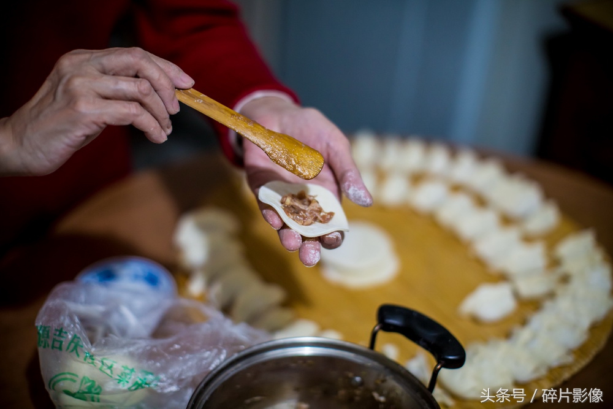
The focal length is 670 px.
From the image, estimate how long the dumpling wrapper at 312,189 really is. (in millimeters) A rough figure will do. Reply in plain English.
My estimate is 83 millimetres.
